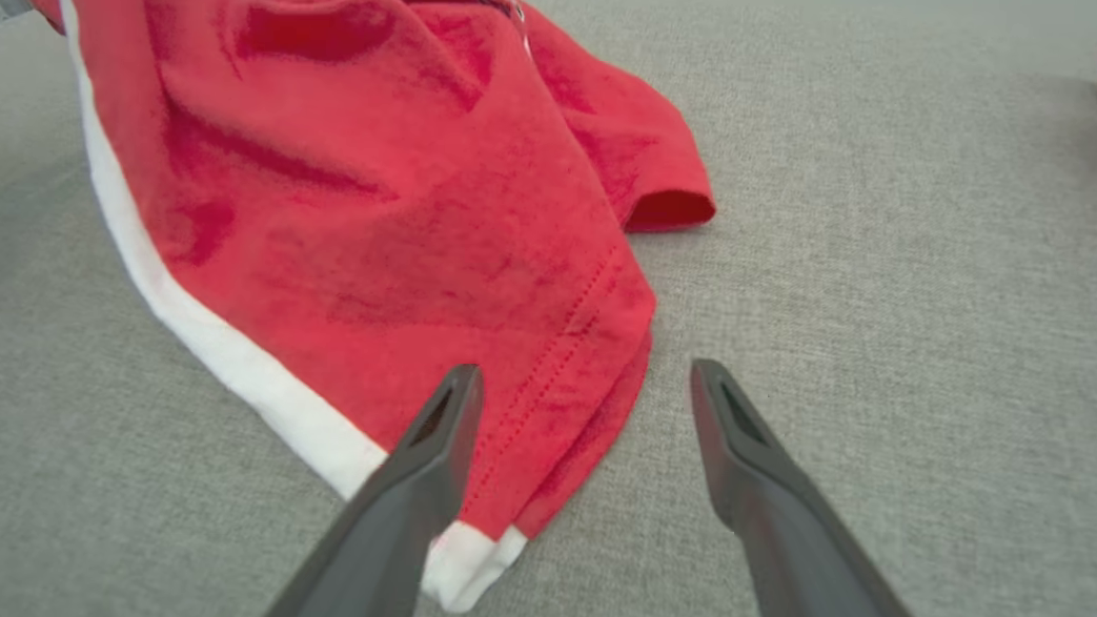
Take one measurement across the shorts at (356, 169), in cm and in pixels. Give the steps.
Actual span ≈ 14.4 cm
Opposite edges: (182, 341), (526, 3)
Span in pixels = √((526 - 182)² + (341 - 3)²) = 482 px
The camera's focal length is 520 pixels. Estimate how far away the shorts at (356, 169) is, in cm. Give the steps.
Distance from the camera = focal length × actual span / span in pixels = 520 × 14.4 / 482 = 15.5 cm
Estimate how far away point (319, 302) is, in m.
0.144
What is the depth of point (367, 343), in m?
0.142
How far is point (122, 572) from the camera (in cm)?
12.8
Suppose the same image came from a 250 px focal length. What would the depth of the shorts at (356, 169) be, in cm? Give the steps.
Distance from the camera = focal length × actual span / span in pixels = 250 × 14.4 / 482 = 7.5 cm
